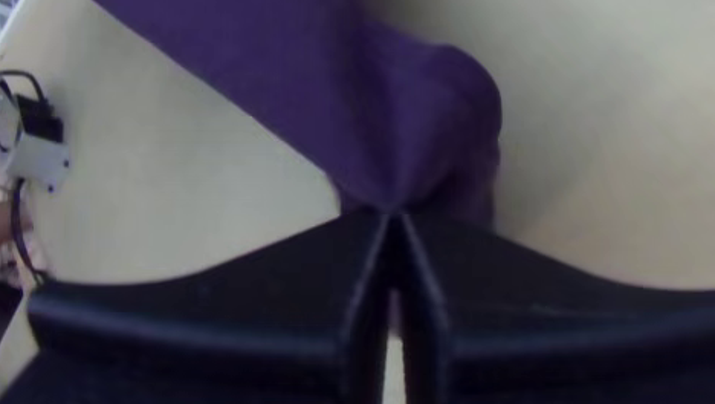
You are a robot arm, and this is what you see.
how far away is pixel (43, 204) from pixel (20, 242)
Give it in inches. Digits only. 2
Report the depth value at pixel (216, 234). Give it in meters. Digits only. 0.38
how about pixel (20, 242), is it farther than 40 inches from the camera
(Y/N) N
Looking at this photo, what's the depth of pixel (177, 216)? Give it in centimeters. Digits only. 40
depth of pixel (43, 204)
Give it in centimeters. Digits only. 50
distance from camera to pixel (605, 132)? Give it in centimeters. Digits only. 26
